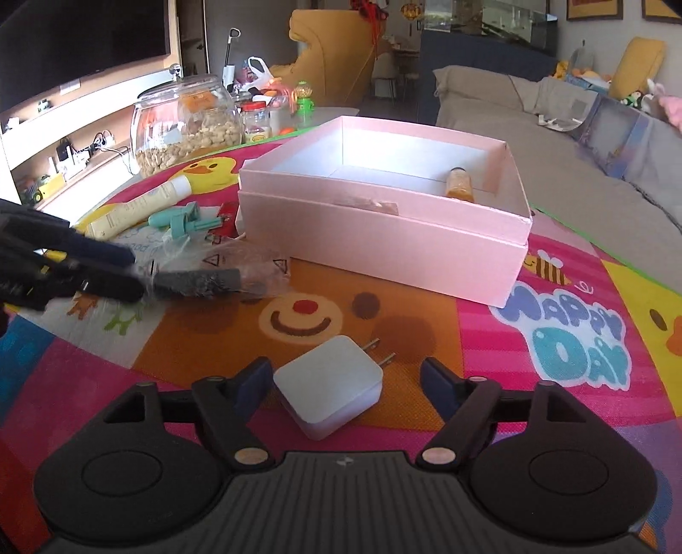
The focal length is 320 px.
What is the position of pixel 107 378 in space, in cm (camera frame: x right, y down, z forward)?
(-14.9, 5.7, 15.3)

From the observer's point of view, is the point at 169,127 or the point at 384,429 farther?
the point at 169,127

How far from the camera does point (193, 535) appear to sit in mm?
34

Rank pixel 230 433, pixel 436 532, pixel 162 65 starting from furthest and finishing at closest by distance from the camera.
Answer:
1. pixel 162 65
2. pixel 230 433
3. pixel 436 532

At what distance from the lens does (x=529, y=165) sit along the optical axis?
0.682m

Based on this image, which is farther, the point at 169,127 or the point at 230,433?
the point at 169,127

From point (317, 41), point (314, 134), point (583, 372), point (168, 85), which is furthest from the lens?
point (317, 41)

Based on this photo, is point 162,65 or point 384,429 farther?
point 162,65

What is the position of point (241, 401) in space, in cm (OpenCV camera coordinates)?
(-3.4, 3.7, 9.6)

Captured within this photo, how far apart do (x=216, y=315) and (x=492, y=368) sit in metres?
0.172

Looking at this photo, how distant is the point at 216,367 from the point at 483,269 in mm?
169

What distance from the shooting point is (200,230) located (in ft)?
0.853

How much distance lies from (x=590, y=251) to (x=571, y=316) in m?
0.145

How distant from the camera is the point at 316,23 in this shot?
137.3 centimetres

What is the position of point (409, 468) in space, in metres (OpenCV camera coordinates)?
(0.012, 0.034, 0.052)

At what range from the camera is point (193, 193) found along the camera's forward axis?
339mm

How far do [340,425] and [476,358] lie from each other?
0.087 meters

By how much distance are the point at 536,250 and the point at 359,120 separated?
0.237 meters

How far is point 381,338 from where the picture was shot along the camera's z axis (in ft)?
0.599

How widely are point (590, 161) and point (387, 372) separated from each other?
1.174 m

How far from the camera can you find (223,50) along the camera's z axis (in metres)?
2.453

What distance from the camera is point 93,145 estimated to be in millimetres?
1620

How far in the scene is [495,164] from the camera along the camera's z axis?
1.000ft
